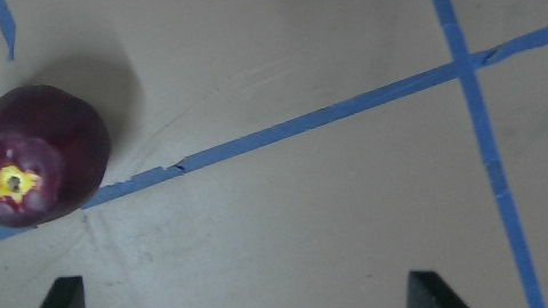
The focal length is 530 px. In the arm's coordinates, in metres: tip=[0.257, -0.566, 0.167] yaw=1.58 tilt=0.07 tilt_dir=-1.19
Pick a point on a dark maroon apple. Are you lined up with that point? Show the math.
Dark maroon apple: at (34, 152)
Going straight down, the gripper lands at: (240, 152)
Error right in the image ≈ -0.099 m
Error up in the image ≈ 0.019 m
Image right, in the arm's axes = (cos(yaw), sin(yaw)) = (cos(1.58), sin(1.58)) = (-0.009, 1.000)
Image up, in the arm's axes = (-sin(yaw), cos(yaw)) = (-1.000, -0.009)
Move = error right × image right + error up × image up = -0.099 × (-0.009, 1.000) + 0.019 × (-1.000, -0.009) = (-0.018, -0.099) m
Goal = tip + move = (0.257, -0.566) + (-0.018, -0.099) = (0.239, -0.665) m
Distance to move = √((-0.018)² + (-0.099)²) = 0.101 m
Lined up (within 0.02 m)? 0.101 ≥ 0.02, so no
